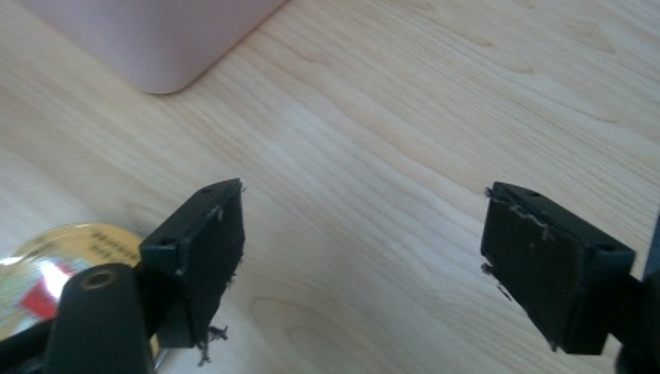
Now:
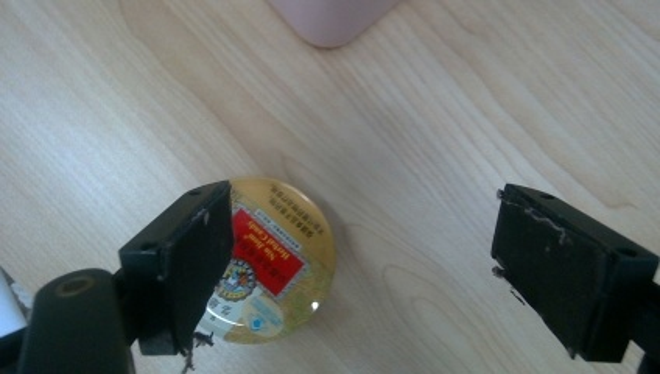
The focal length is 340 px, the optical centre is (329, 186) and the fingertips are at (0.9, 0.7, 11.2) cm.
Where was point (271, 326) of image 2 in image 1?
out of view
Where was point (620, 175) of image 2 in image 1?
[481, 162]
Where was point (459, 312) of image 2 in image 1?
[346, 335]
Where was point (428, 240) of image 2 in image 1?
[299, 263]
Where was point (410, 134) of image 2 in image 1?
[262, 159]
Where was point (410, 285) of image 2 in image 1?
[284, 316]
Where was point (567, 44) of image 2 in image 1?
[404, 58]
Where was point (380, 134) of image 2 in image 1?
[231, 165]
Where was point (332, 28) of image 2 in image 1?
[169, 75]
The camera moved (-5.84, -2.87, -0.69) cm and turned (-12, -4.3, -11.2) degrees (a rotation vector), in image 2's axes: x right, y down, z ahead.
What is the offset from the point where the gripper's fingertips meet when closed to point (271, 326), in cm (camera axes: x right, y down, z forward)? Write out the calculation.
In image 1: out of view, so can't triangulate
Depth by eye ~ 14.1 cm
Right of the camera = (x - centre x) * depth / focal length = (271 - 329) * 14.1 / 340 = -2.4 cm
Down from the camera = (y - centre y) * depth / focal length = (326 - 186) * 14.1 / 340 = 5.8 cm
From the fingertips = (right, down, depth) - fingertips = (-2.4, 5.8, 14.1) - (0.9, 0.7, 11.2) = (-3.3, 5.1, 2.9) cm
If I closed now, would that point be between the fingertips? no
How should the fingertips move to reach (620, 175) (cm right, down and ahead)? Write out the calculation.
In image 1: (481, 162)
Lens distortion: small
Corrected for the turn = (481, 162) rotated by (12, 4.3, 11.2) degrees = (527, 122)
Disparity in x = 527 - 620 = -93 px
Pixels from centre = 527 - 329 = 198 px
Depth = (focal length * move right - pixels from centre * move ahead) / disparity = (340 * (-5.84) - 198 * (-0.69)) / (-93) = (-1985.6 - (-136.62)) / (-93) = -1848.98 / (-93) = 19.9 cm
Right of the camera ~ 17.2 cm
Down from the camera ~ -0.7 cm
From the fingertips = (right, down, depth) - fingertips = (17.2, -0.7, 19.9) - (0.9, 0.7, 11.2) = (16.3, -1.4, 8.7) cm
If I closed now, would that point be between the fingertips? no
